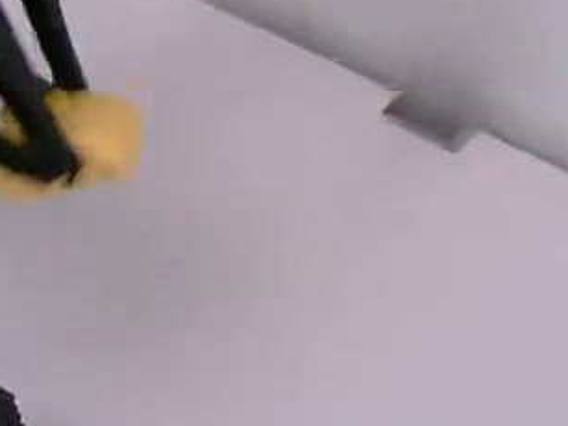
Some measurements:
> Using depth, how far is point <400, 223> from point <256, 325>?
0.116 m
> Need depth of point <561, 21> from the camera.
0.447 m
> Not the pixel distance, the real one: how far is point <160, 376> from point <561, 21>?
0.325 m
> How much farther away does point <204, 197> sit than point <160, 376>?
0.081 m
